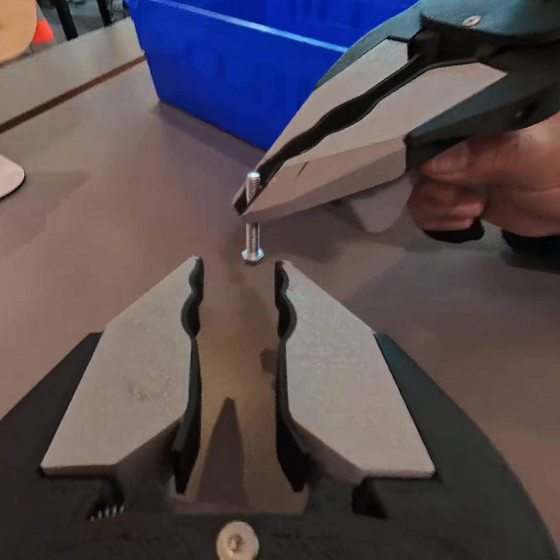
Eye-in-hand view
What's the camera's distance to pixel [23, 329] in inches? Answer in JSON.

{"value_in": 8.0}

Give me the direct distance from pixel [321, 116] to pixel [169, 447]. I need it in inches. Answer in JSON.

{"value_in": 5.5}

Estimate how far from the lens pixel [169, 447] is. I need it in inches. Answer in JSON.

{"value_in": 2.6}

Between pixel [177, 223] and pixel [429, 9], which is further from where the shot was taken? Answer in JSON.

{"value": "pixel [177, 223]"}

Answer this for the image: pixel [62, 305] closer to the camera than pixel [444, 169]? Answer in JSON.

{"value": false}

How long would a straight line from pixel [23, 329] to pixel [444, 169] be in inches? Answer in JSON.

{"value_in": 9.5}

Pixel [321, 116]: less than 3 inches from camera? Answer in JSON.

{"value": false}

